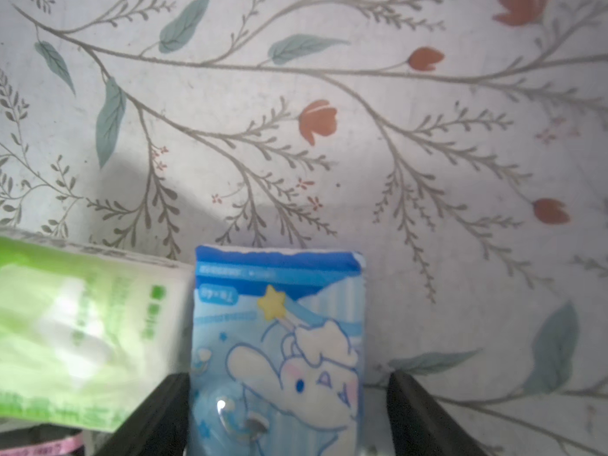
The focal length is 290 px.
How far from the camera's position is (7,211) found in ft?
0.47

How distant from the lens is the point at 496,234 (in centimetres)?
9.8

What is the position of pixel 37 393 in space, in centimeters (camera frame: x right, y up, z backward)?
(-8.5, -4.9, -8.8)

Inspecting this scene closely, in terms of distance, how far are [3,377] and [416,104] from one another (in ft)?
0.53

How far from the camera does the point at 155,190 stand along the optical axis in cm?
12.5

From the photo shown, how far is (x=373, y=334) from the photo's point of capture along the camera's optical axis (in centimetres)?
10.3

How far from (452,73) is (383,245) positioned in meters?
0.06

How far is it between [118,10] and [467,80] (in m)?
0.16

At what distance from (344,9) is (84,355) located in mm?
147

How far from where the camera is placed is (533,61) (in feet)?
0.33

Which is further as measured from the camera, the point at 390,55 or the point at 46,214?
the point at 46,214

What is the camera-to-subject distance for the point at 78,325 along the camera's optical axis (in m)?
0.09

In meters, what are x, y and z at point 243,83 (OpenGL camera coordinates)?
(-0.025, 0.056, -0.119)

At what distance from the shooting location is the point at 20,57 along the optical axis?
0.15m

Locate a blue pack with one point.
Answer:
(277, 333)

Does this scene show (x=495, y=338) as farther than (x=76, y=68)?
No

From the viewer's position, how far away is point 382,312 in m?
0.10

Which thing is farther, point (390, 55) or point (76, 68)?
point (76, 68)
